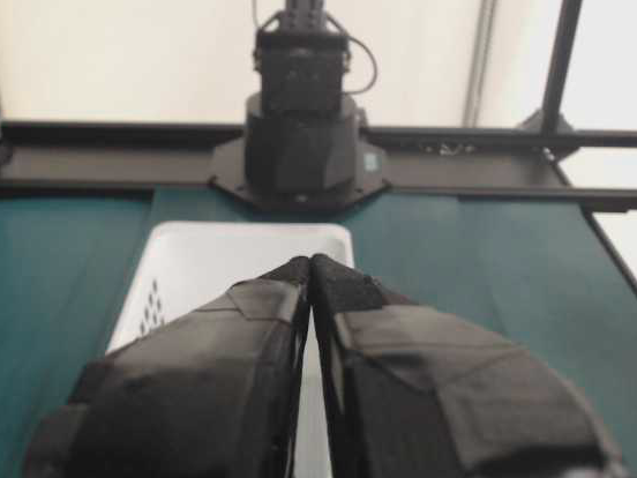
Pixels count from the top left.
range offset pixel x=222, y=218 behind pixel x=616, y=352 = 13.9cm
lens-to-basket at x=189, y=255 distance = 52.9cm
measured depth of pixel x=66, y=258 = 70.5cm
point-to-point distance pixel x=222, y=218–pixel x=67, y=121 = 32.0cm
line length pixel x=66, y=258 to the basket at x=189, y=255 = 23.2cm
